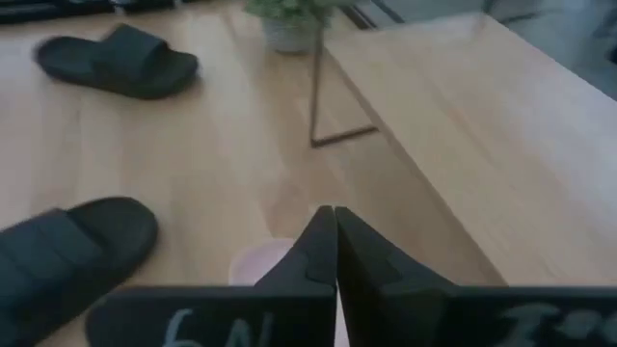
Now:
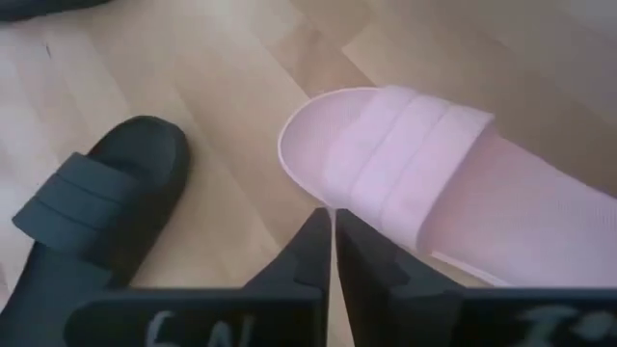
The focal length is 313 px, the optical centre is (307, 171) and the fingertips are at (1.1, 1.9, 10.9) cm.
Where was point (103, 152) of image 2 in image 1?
[80, 215]
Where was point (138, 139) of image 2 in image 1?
[116, 215]
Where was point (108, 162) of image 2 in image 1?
[81, 224]
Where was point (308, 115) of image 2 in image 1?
[265, 251]
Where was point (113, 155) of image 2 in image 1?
[87, 221]
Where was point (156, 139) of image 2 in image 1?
[132, 220]
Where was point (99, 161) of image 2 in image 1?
[73, 221]
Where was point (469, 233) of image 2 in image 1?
out of view
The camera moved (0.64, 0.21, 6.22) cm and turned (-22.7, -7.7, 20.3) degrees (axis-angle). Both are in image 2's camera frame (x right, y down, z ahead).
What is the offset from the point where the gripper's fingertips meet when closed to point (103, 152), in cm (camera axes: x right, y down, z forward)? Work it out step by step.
Match in image 1: (80, 215)
Lens distortion: small
Corrected for the turn = (80, 215) rotated by (22.7, 7.7, -20.3) degrees = (147, 156)
Parallax in x = 147 - 103 = 44 px
Pixels from centre = 147 - 307 = -160 px
Depth = (focal length · move right - pixels from centre · move ahead) / parallax = (313 · 0.64 - (-160) · 6.22) / 44 = (200.32 - (-995.2)) / 44 = 1195.52 / 44 = 27.2 cm
Right of the camera ≈ -17.9 cm
Down from the camera ≈ -1.7 cm
From the fingertips = (right, down, depth) - fingertips = (-17.9, -1.7, 27.2) - (1.1, 1.9, 10.9) = (-19.0, -3.6, 16.3) cm
Would closing now pinch that exact spot? no
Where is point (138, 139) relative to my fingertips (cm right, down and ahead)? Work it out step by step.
Match in image 1: (116, 215)
Lens distortion: small
Corrected for the turn = (116, 215) rotated by (22.7, 7.7, -20.3) degrees = (175, 145)
Parallax in x = 175 - 138 = 37 px
Pixels from centre = 175 - 307 = -132 px
Depth = (focal length · move right - pixels from centre · move ahead) / parallax = (313 · 0.64 - (-132) · 6.22) / 37 = (200.32 - (-821.04)) / 37 = 1021.36 / 37 = 27.6 cm
Right of the camera = (x - centre x) · depth / focal length = (138 - 307) · 27.6 / 313 = -14.9 cm
Down from the camera = (y - centre y) · depth / focal length = (139 - 171) · 27.6 / 313 = -2.8 cm
From the fingertips = (right, down, depth) - fingertips = (-14.9, -2.8, 27.6) - (1.1, 1.9, 10.9) = (-16.0, -4.7, 16.7) cm
Would closing now pinch that exact spot? no
